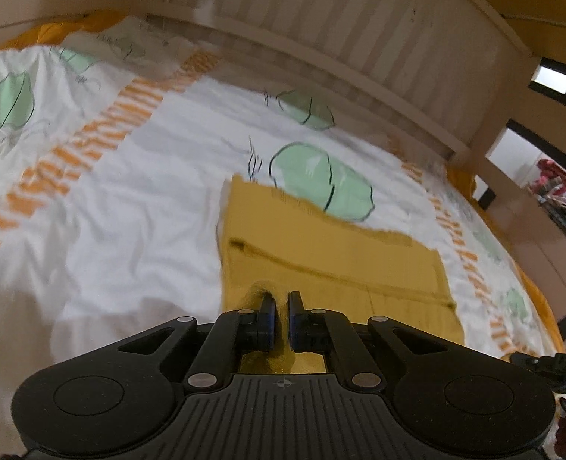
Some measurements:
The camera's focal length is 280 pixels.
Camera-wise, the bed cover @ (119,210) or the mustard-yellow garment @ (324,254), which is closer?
the bed cover

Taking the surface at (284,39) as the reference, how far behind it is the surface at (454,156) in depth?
266 mm

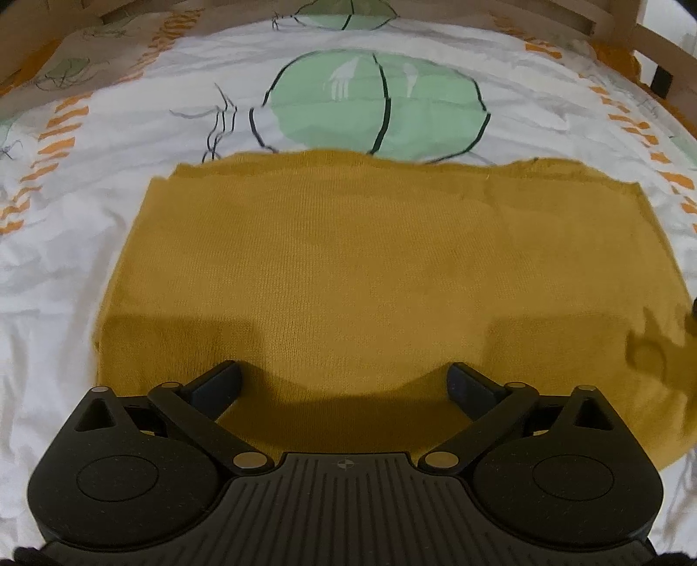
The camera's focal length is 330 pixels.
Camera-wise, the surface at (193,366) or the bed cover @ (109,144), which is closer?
the surface at (193,366)

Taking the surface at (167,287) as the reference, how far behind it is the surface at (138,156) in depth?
91 mm

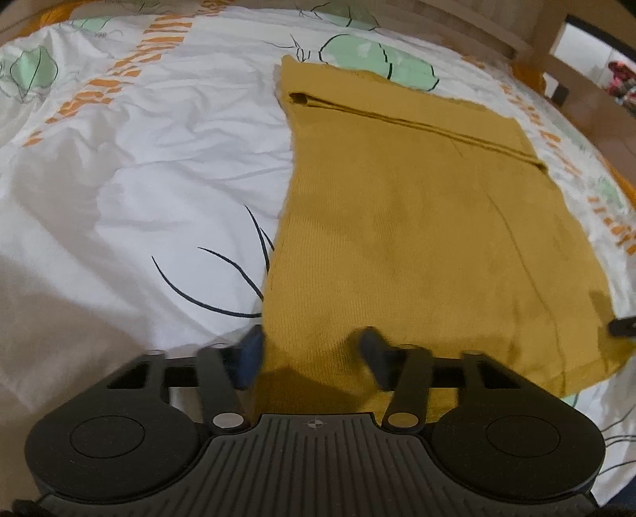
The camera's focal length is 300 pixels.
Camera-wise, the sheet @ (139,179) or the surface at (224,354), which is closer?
the surface at (224,354)

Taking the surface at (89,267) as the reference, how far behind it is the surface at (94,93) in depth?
129 mm

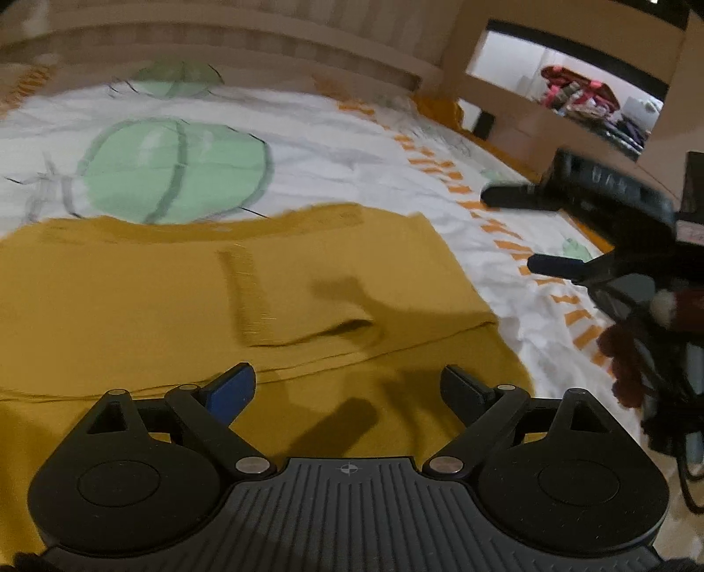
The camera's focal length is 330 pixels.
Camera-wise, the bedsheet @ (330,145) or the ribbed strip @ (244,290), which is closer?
the ribbed strip

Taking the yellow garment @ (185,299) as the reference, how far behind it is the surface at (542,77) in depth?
992 mm

